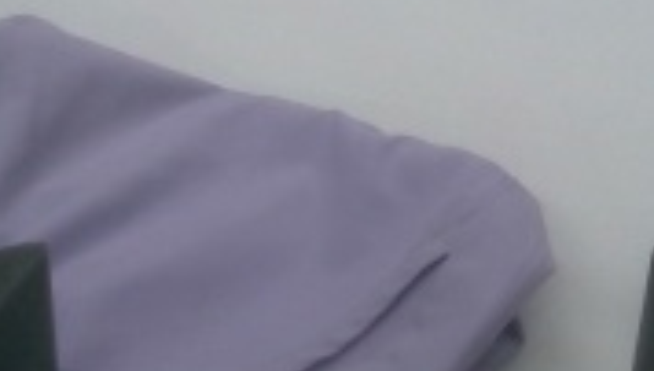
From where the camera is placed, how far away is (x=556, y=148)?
26.1 centimetres

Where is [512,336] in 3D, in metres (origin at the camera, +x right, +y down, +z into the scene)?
(0.048, 0.040, 0.212)

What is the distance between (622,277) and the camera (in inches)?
8.82

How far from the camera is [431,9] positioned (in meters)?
0.320

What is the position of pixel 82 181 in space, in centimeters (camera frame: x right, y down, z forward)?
(-7.6, -0.1, 24.2)

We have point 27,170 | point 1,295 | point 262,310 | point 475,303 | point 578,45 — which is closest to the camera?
point 1,295

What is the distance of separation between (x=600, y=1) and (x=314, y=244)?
16.2cm

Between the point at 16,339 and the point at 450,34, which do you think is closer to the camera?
the point at 16,339

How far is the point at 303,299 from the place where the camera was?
0.213m

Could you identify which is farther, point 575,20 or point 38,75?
point 575,20

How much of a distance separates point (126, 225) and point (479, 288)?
10.7 cm

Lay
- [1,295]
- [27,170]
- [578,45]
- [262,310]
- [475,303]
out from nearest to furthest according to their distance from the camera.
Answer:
1. [1,295]
2. [475,303]
3. [262,310]
4. [27,170]
5. [578,45]

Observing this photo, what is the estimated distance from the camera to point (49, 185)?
0.791 feet

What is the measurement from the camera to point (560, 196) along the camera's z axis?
0.810ft

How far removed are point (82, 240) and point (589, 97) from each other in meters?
0.172

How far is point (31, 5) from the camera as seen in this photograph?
1.154 feet

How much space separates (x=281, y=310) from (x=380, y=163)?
5.2 centimetres

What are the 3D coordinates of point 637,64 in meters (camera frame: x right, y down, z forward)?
(0.107, -0.041, 0.287)

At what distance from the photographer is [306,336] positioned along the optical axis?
0.200 meters

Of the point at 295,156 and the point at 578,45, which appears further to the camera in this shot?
the point at 578,45

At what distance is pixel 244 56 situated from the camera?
310 millimetres

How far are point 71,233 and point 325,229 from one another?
0.075 meters

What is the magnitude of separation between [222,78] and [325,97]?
1.63 inches
